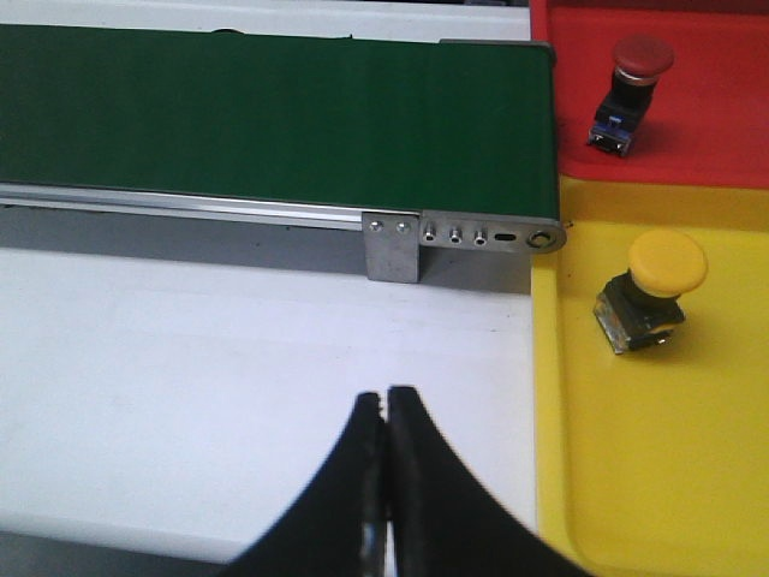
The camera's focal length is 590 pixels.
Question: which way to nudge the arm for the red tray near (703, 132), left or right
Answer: Right, no doubt.

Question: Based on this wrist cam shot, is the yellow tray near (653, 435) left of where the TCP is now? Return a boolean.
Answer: False

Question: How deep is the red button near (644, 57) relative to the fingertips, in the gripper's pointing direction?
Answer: Roughly 30.8 cm ahead of the tips.

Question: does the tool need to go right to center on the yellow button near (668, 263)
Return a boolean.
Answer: True

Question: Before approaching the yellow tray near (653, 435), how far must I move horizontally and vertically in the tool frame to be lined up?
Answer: To center the yellow tray near (653, 435) on the tool axis, the gripper moves 14.4 cm to the right and 12.5 cm down.

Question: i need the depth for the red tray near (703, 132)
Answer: Maybe 44.8 cm.

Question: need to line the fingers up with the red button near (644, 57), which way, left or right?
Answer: From what I can see, right.

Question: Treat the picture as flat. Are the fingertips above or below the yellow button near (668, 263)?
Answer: The fingertips appear below the yellow button near (668, 263) in the picture.

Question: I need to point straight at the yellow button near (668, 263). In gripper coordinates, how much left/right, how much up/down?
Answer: The gripper should go 13.8 cm to the right and 2.8 cm down.

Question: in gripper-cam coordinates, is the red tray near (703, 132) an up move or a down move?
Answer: Shift up.

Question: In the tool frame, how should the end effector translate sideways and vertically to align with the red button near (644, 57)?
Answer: The alignment correction needed for the red button near (644, 57) in the gripper frame is 16.3 cm to the right and 6.7 cm up.

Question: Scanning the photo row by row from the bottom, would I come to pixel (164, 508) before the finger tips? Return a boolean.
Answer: True.

